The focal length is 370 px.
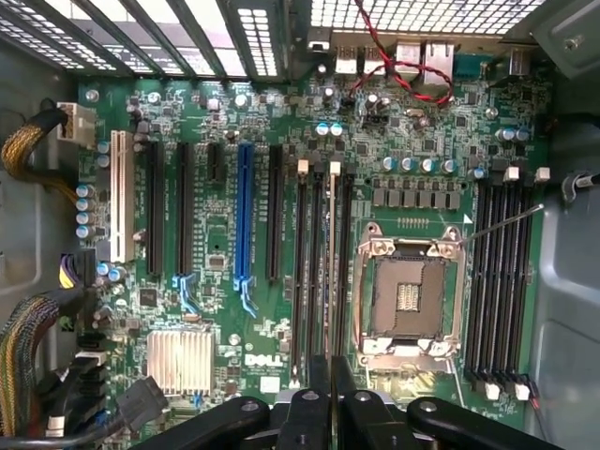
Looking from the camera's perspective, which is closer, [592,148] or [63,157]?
[592,148]

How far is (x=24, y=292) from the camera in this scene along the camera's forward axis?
0.217m

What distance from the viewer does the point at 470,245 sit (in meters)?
0.257

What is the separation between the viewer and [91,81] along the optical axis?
24.6 cm

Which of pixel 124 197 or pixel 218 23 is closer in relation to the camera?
pixel 218 23

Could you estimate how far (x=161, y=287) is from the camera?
25.9 cm

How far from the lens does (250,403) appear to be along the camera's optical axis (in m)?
0.093

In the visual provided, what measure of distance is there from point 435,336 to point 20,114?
0.971ft

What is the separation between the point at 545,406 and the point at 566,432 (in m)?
0.020

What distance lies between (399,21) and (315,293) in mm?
174

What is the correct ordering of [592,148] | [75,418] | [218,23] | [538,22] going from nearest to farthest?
1. [218,23]
2. [538,22]
3. [592,148]
4. [75,418]

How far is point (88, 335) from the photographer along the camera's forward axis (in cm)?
25.8

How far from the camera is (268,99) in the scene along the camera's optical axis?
9.81 inches

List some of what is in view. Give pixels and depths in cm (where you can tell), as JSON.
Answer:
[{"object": "white end clips", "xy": [333, 170], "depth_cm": 23.4}, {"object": "ram", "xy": [331, 272]}, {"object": "CPU socket", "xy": [410, 296], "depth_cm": 25.9}]

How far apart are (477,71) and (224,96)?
169 millimetres

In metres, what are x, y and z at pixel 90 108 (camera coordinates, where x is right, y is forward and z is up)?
(-0.141, 0.248, 0.082)

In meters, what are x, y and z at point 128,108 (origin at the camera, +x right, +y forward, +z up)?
(-0.110, 0.236, 0.078)

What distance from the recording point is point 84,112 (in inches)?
9.24
